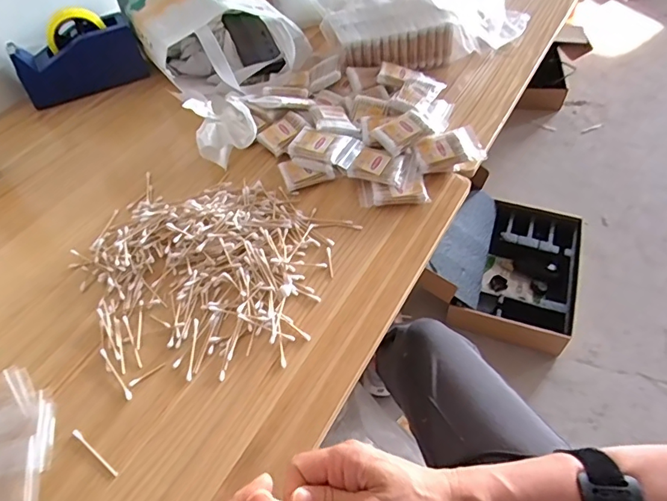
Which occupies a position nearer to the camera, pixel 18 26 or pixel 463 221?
pixel 18 26

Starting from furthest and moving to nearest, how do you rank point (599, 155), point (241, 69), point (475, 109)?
point (599, 155) → point (241, 69) → point (475, 109)

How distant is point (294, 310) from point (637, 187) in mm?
1177

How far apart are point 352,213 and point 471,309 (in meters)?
0.514

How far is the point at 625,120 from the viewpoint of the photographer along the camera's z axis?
148.0cm

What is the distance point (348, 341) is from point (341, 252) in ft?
0.424

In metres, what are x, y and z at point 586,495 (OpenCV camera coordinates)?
(0.161, 0.156, 0.302)

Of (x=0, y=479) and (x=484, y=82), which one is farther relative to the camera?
(x=484, y=82)

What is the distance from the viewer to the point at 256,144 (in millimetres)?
744

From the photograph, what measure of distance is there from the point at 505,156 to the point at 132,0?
1.044 metres

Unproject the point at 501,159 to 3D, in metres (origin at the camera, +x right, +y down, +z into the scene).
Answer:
(0.494, -0.267, 1.402)

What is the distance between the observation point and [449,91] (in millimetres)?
870

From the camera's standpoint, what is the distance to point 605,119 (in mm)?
1491

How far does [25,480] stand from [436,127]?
0.651 meters

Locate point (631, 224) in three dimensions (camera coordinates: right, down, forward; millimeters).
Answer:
(783, -69, 1250)

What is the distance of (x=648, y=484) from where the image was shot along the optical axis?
0.992 feet

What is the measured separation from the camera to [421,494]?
0.303 m

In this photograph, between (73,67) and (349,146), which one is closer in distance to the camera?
(349,146)

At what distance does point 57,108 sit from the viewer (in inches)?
33.14

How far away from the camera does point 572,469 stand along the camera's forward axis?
0.315 m

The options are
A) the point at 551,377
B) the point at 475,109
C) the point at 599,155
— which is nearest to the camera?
the point at 475,109

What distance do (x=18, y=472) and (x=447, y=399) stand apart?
1.476ft

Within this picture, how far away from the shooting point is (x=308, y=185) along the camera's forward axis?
69.0 cm
